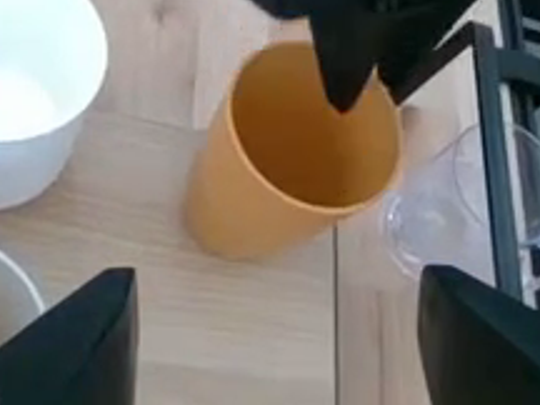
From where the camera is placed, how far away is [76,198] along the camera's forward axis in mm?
388

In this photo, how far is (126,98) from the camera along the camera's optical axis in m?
0.474

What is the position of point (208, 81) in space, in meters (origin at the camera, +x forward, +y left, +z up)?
(0.500, 0.039, 0.076)

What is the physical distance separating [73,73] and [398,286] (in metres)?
0.261

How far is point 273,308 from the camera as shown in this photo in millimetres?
408

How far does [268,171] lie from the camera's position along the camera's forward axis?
1.341 ft

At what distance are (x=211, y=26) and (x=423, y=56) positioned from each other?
0.721 feet

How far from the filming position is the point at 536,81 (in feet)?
1.957

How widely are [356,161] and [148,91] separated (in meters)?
0.170

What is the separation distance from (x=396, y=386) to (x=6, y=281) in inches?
10.62

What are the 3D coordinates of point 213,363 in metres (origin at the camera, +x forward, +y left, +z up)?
(0.386, 0.027, -0.076)

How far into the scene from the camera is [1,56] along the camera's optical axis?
303 millimetres

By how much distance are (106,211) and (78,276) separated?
3.5 cm

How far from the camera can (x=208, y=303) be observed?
15.59 inches

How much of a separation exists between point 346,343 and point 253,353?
0.089 m

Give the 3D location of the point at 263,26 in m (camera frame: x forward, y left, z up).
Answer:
(0.533, 0.005, 0.117)

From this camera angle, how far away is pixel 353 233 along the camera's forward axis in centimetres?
49.8

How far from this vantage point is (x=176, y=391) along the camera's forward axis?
37.4 centimetres
